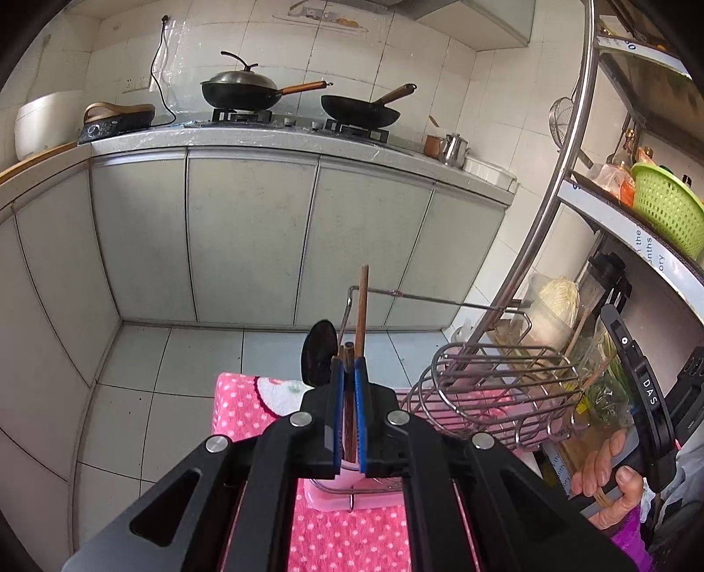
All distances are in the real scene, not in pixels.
### Distance between pixel (375, 71) and pixel (514, 184) please
84.1 cm

### Distance between pixel (401, 149) and pixel (176, 208) please
84.5 cm

### Distance between pixel (255, 125) and pixel (209, 151) please
17.7 cm

### What's the range from the camera to pixel (514, 184)?
89.6 cm

### Compute the depth of pixel (375, 71) in camera coordinates.
97.1 cm

### Which is more close to camera, pixel (401, 149) or pixel (176, 208)?
pixel (176, 208)

### Pick the nearer of pixel (272, 522) and pixel (255, 125).
pixel (272, 522)

### In this picture, how far from the camera is pixel (209, 151)?
61.3 cm

